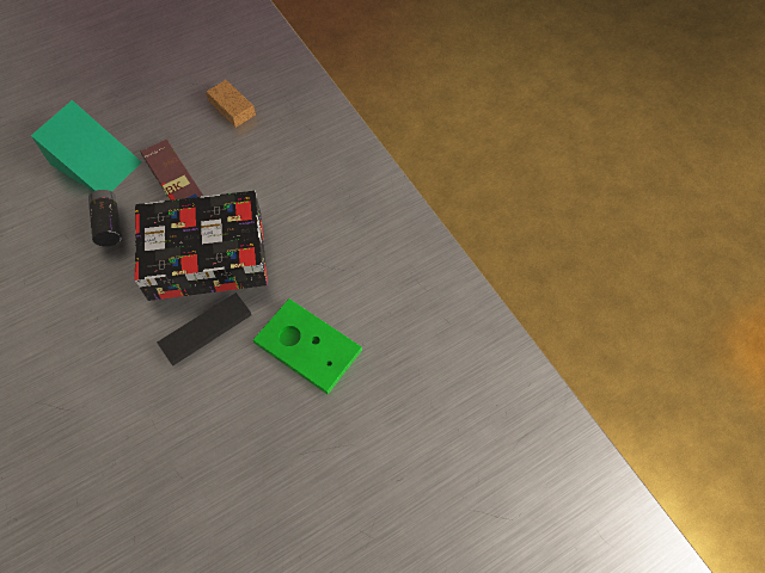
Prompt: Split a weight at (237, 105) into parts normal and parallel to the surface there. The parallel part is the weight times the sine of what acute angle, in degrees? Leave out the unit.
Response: 0

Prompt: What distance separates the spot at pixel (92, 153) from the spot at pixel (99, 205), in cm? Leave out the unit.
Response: 7.1

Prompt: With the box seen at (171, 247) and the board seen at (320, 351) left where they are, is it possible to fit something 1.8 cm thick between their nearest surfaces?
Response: yes

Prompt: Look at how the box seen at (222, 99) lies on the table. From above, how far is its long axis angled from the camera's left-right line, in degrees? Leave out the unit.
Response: 48

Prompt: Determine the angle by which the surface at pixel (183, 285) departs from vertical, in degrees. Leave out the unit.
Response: 0

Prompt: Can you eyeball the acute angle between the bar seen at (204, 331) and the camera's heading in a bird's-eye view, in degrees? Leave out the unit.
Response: 50

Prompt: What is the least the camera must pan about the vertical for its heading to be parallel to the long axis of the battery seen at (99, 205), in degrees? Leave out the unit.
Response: 18

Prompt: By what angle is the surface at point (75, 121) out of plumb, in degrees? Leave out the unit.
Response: 59

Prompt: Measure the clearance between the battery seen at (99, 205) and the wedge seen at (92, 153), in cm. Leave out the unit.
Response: 0.9

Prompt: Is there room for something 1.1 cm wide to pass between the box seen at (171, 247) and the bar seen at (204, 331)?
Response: no

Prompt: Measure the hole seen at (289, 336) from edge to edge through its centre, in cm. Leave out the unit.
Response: 2.0

